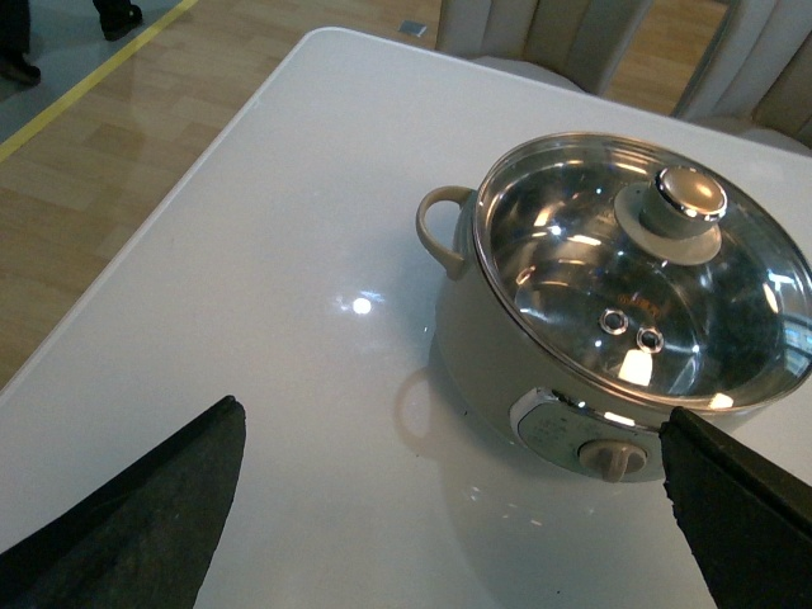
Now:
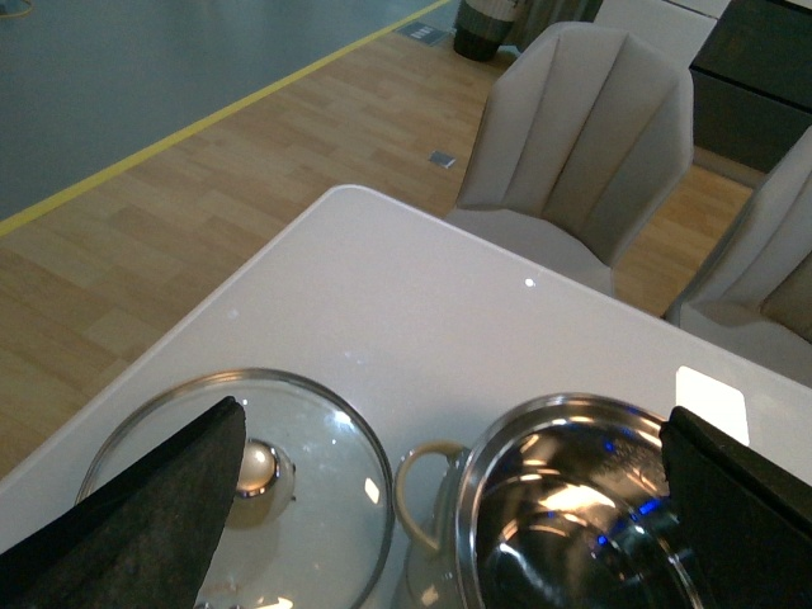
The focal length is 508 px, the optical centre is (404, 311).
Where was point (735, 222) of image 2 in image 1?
[722, 22]
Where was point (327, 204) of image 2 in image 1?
[307, 48]
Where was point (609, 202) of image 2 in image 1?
[591, 27]
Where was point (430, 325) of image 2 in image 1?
[427, 142]
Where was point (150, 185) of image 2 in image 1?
[119, 101]
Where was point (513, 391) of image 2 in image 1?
hidden
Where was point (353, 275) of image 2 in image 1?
[345, 109]
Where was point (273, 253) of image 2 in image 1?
[265, 98]
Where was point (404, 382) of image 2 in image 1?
[410, 191]
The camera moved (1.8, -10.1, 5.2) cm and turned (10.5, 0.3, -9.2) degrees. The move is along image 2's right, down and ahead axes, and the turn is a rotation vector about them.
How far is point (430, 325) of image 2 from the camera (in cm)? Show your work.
In image 1: (427, 142)
Lens distortion: small
With the camera's turn undone = (427, 142) rotated by (-10.5, -0.3, 9.2) degrees = (442, 245)
Shift in y = 245 - 325 = -80 px
Pixels from centre = 245 - 311 = -66 px
Depth = (focal length × move down - pixels from centre × move ahead) / shift = (508 × (-10.1) - (-66) × 5.2) / (-80) = (-5130.8 - (-343.2)) / (-80) = -4787.6 / (-80) = 59.8 cm
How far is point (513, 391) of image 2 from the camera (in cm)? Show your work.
In image 1: hidden, so can't triangulate
Estimated depth ≈ 56.0 cm
